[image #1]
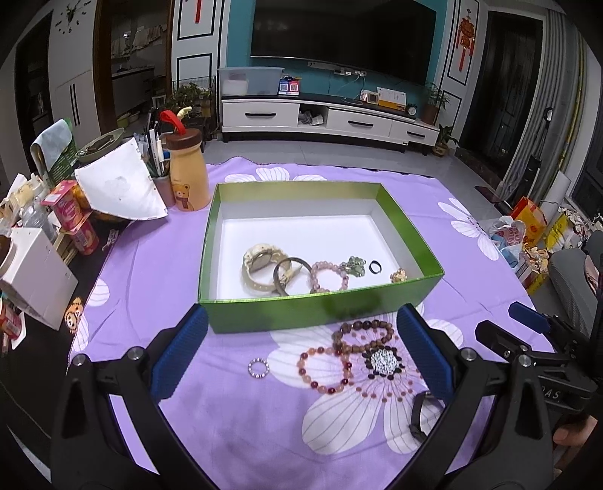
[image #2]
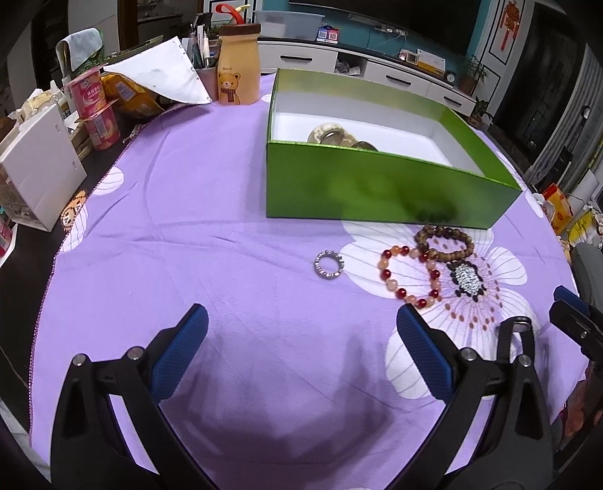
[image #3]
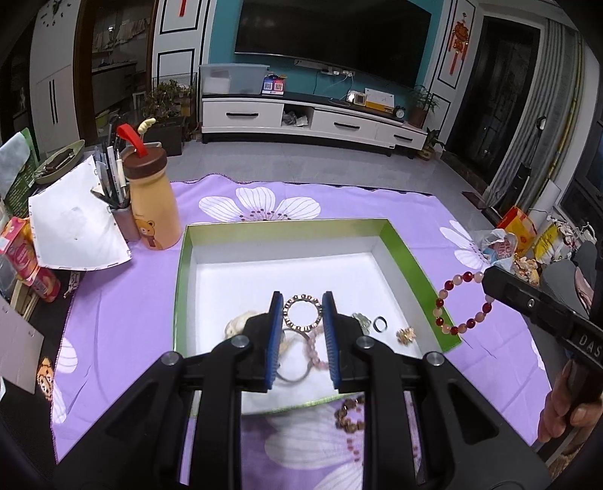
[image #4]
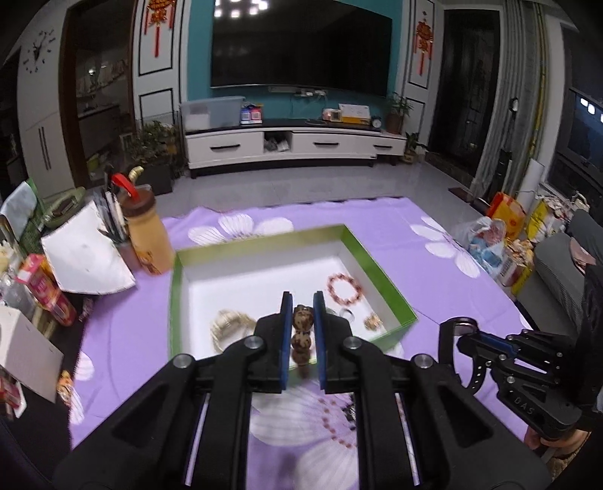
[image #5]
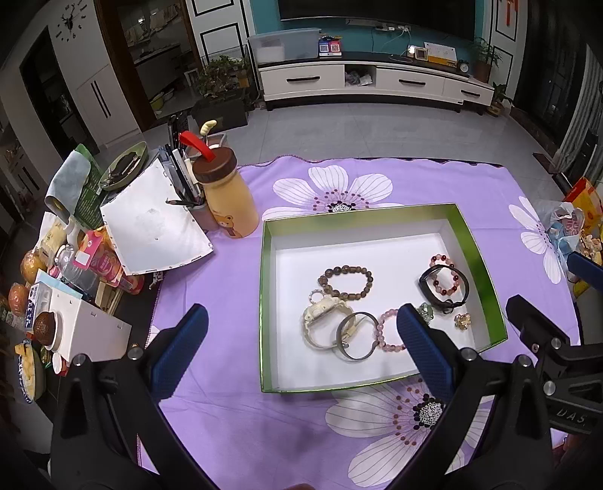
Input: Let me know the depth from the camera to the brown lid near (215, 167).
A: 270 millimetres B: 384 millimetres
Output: A
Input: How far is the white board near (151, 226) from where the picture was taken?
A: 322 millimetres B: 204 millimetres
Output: A
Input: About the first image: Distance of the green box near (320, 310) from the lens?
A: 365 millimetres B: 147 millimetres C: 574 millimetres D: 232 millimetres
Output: D
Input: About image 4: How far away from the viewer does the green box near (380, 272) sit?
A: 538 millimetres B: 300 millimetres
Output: B
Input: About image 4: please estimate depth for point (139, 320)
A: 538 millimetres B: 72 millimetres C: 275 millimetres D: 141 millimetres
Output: C
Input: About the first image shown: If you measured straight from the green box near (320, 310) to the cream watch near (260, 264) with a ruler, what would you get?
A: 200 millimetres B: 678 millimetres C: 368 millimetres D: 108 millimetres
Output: D
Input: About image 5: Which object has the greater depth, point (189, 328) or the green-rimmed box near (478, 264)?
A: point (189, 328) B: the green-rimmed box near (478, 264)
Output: B
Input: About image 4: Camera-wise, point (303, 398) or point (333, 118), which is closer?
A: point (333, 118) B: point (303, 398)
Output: B
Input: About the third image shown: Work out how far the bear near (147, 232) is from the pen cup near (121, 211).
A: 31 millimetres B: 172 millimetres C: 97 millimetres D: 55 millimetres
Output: D
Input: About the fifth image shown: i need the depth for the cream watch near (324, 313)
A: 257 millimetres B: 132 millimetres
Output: A
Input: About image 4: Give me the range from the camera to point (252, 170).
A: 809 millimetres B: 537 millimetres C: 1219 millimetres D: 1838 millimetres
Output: D
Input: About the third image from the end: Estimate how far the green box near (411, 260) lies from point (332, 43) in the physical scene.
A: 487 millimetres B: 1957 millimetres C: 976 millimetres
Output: B
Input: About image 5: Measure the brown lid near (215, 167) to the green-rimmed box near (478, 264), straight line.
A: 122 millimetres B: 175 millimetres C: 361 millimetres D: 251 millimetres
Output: C
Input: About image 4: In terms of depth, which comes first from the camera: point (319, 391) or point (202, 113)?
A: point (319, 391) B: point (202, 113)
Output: A
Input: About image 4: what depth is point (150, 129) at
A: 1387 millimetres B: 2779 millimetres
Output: A
